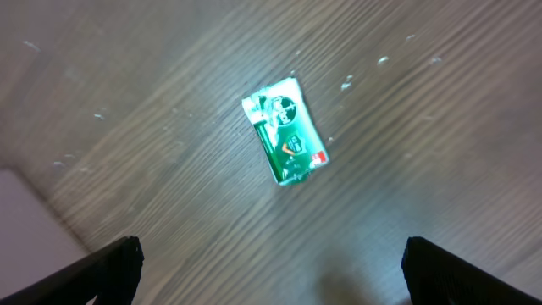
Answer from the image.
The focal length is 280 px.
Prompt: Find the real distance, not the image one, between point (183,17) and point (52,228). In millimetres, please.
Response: roughly 278 millimetres

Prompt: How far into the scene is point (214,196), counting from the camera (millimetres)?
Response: roughly 297 millimetres

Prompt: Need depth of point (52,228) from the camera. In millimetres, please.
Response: roughly 311 millimetres

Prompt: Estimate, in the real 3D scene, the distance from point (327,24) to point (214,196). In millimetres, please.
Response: roughly 210 millimetres

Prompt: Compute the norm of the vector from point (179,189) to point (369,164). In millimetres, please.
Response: roughly 202 millimetres

